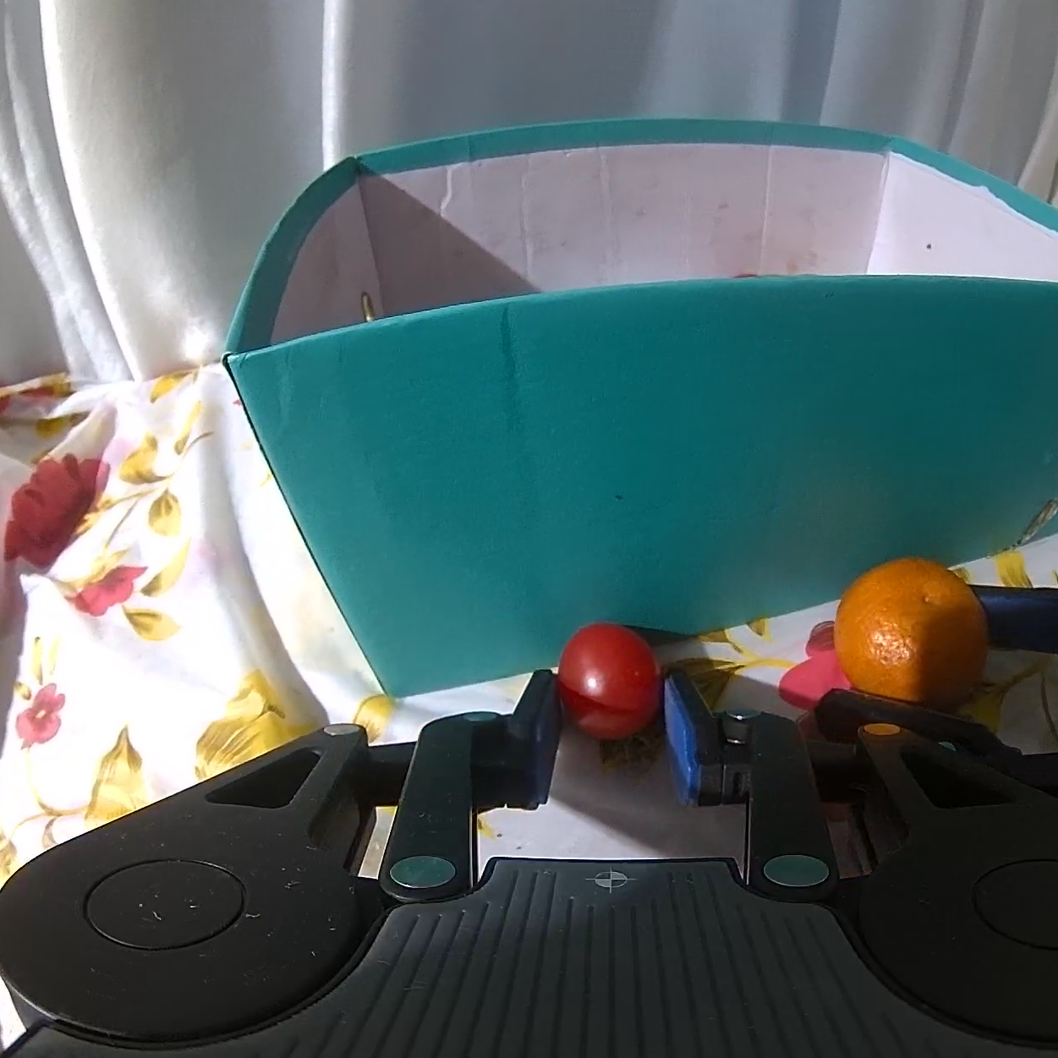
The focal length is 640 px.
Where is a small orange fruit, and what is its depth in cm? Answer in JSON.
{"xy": [909, 635], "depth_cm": 14.3}
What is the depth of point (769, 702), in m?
0.166
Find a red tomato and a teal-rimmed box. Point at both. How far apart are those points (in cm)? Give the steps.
Red tomato: pixel (608, 673), depth ~ 13.8 cm
Teal-rimmed box: pixel (571, 421), depth ~ 11.7 cm
Gap in the image plane ~ 5.2 cm
Depth gap = 13.8 - 11.7 = 2.1 cm
Total distance = sqrt(gap in the image plane**2 + depth gap**2) = sqrt(5.2**2 + 2.1**2) = 5.6 cm
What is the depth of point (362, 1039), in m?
0.037
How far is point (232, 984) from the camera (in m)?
0.039
